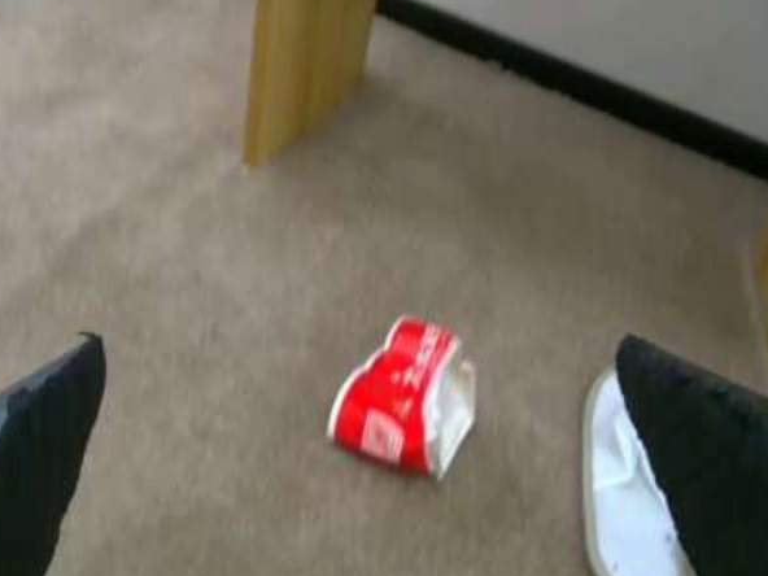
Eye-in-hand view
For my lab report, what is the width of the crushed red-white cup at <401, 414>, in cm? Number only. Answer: 11.4
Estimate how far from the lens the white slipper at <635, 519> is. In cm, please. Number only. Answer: 53.2
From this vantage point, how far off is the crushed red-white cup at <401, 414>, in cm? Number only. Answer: 54.7
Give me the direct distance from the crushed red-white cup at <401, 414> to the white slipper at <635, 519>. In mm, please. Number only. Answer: 210
